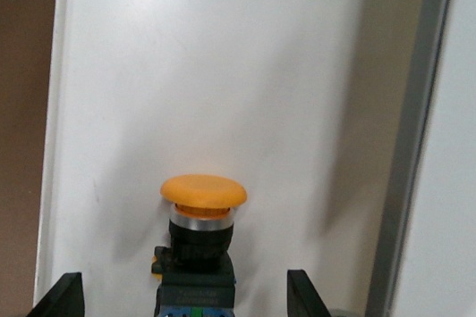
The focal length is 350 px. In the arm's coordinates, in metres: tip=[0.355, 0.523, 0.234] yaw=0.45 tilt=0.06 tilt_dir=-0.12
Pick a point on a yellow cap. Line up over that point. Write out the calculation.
Yellow cap: at (198, 194)
Where the gripper would land: (185, 277)
Error right in the image ≈ 0.006 m
Error up in the image ≈ 0.043 m
Image right, in the arm's axes = (cos(yaw), sin(yaw)) = (cos(0.45), sin(0.45)) = (0.900, 0.435)
Image up, in the arm's axes = (-sin(yaw), cos(yaw)) = (-0.435, 0.900)
Move = error right * image right + error up * image up = 0.006 * (0.900, 0.435) + 0.043 * (-0.435, 0.900) = (-0.013, 0.041) m
Goal = tip + move = (0.355, 0.523) + (-0.013, 0.041) = (0.342, 0.564) m
Length of the move = sqrt((-0.013)^2 + 0.041^2) = 0.043 m
Lined up before the move (within 0.02 m)? 0.043 >= 0.02, so no
